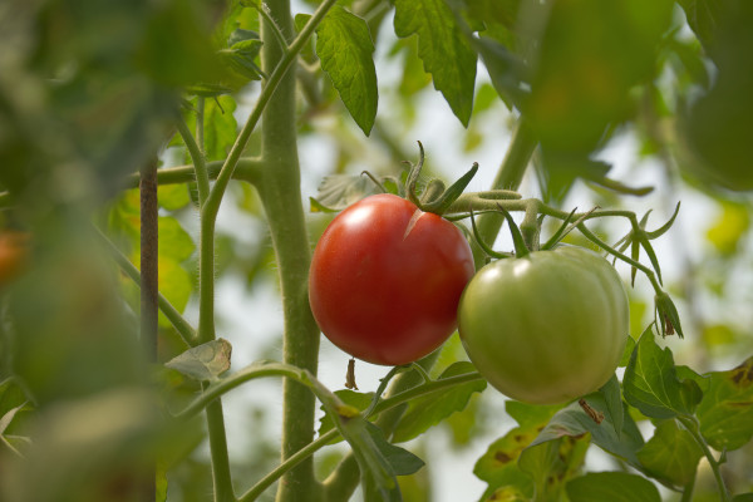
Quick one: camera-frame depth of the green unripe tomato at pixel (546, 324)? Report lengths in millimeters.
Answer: about 475 millimeters
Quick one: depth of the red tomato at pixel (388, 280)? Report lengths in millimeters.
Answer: about 525 millimeters
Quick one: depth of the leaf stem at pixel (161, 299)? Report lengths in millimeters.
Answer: about 518 millimeters
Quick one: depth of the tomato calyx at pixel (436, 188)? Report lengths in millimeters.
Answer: about 554 millimeters
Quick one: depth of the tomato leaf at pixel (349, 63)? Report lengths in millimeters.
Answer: about 552 millimeters
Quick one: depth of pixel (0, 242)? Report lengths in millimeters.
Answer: about 325 millimeters
